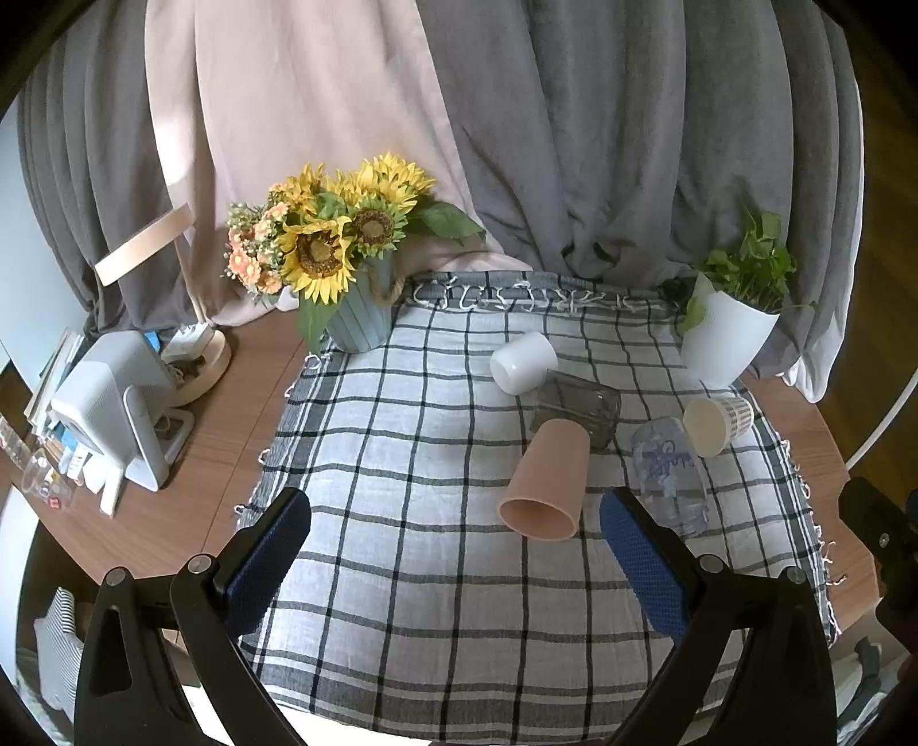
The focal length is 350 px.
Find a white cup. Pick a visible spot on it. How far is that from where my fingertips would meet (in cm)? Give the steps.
Where the fingertips would meet: at (454, 481), depth ≈ 13.1 cm
White cup: at (522, 361), depth ≈ 40.7 cm
Forward = object depth − fingertip depth = 40.7 − 13.1 = 27.6 cm
Right of the fingertips ≈ 7.9 cm
Down from the fingertips ≈ -6.8 cm
Straight-line distance = √(forward² + right² + down²) = √(27.6² + 7.9² + (-6.8)²) = 29.5 cm
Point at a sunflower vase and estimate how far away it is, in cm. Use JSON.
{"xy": [359, 313], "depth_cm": 45.7}
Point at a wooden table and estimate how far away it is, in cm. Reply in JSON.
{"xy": [229, 401], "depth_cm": 46.6}
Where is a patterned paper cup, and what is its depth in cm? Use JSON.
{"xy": [716, 422], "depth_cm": 32.4}
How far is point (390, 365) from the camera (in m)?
0.493
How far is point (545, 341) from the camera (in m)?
0.415
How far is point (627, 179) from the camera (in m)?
0.386
